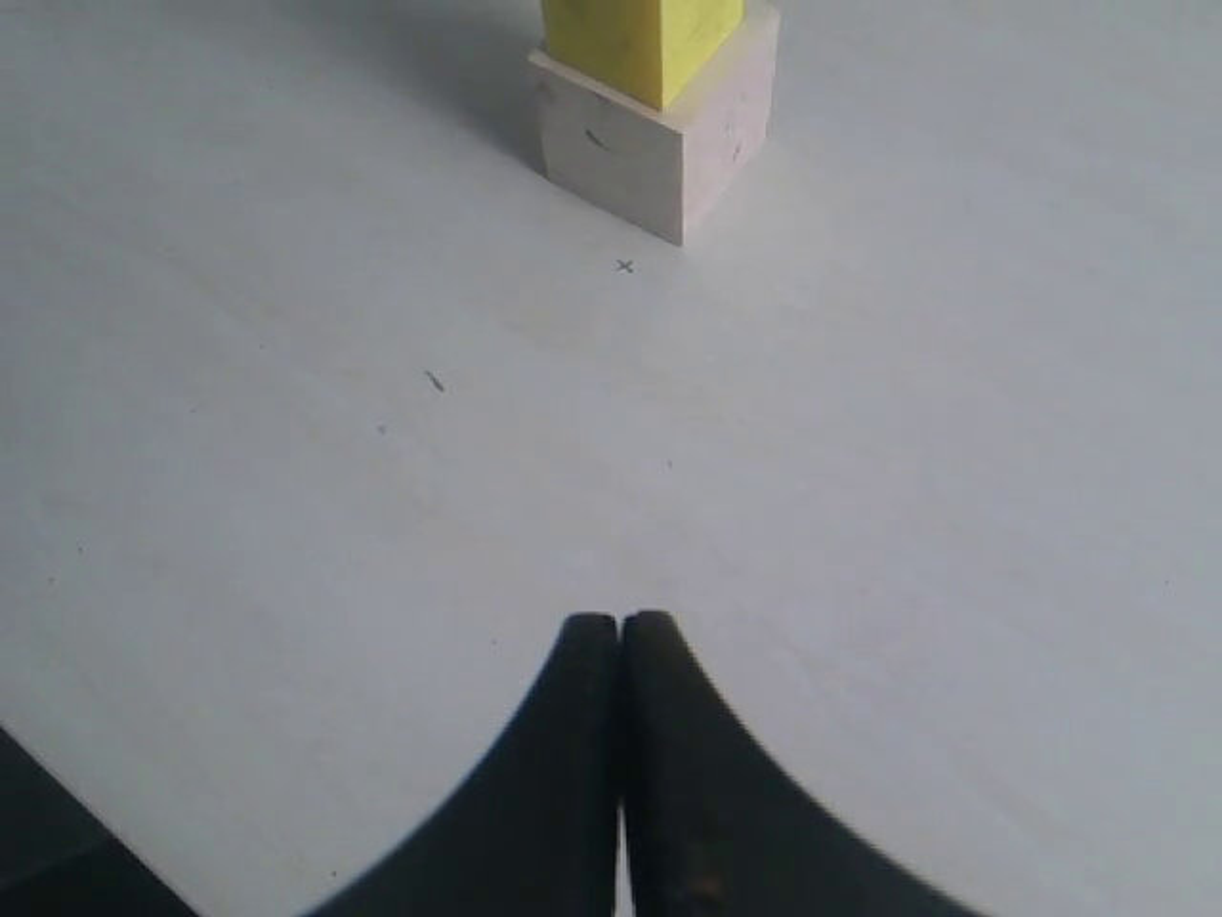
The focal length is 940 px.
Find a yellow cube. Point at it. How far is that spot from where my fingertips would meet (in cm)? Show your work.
Where the fingertips would meet: at (621, 686), depth ≈ 12.0 cm
Yellow cube: at (642, 48), depth ≈ 36.6 cm
Ahead = object depth - fingertip depth = 36.6 - 12.0 = 24.6 cm
Right of the fingertips ≈ 1.1 cm
Down from the fingertips ≈ -17.8 cm
Straight-line distance = sqrt(ahead^2 + right^2 + down^2) = sqrt(24.6^2 + 1.1^2 + (-17.8)^2) = 30.4 cm
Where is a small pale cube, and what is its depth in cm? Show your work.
Pixel: (652, 167)
Edges: (544, 160), (768, 114)
Apparent size = sqrt((768 - 544)^2 + (160 - 114)^2) = 229 px
True size ≈ 11.1 cm
Distance = focal length * true size / apparent size = 940 * 11.1 / 229 = 45.6 cm
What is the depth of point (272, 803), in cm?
36.2
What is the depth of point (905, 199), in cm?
45.9
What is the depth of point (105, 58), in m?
0.545
